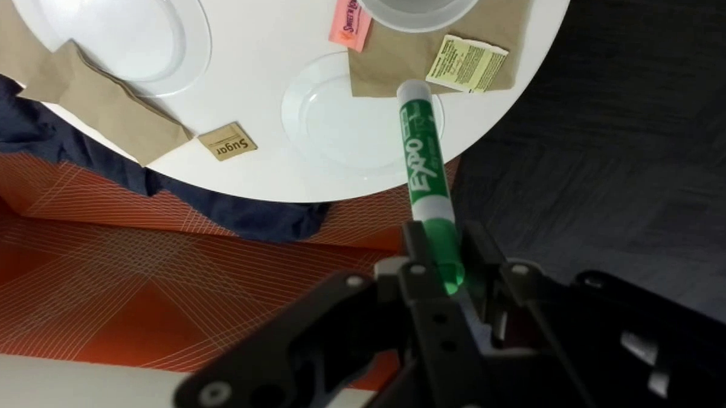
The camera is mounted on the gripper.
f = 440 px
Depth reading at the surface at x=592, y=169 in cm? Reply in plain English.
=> 157.9 cm, roughly.
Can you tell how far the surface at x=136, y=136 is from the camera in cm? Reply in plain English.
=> Somewhere near 54.4 cm.
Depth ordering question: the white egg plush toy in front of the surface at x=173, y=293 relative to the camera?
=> No white egg plush toy in view, so I can't say.
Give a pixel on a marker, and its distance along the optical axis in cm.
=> x=423, y=153, 20.0 cm
